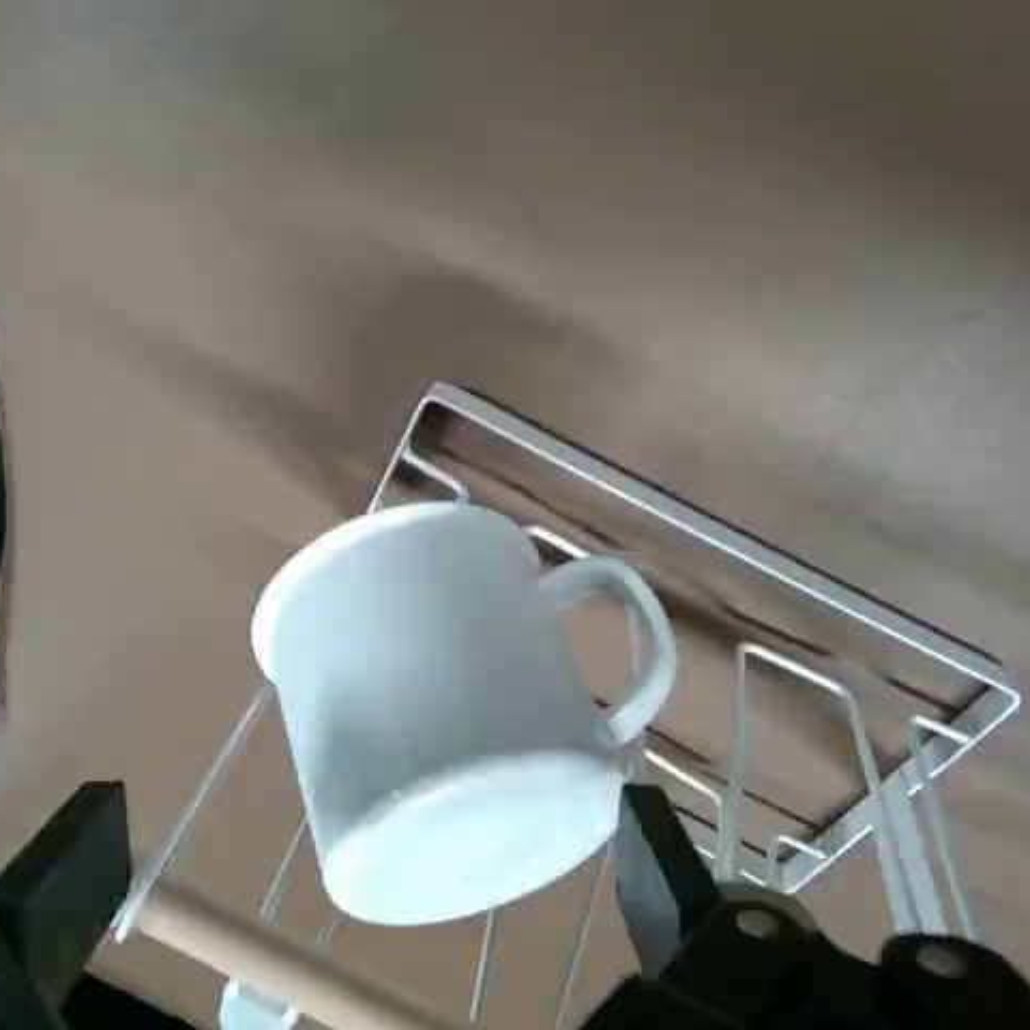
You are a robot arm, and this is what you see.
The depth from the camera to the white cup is 6 inches.
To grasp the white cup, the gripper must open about 4 inches.
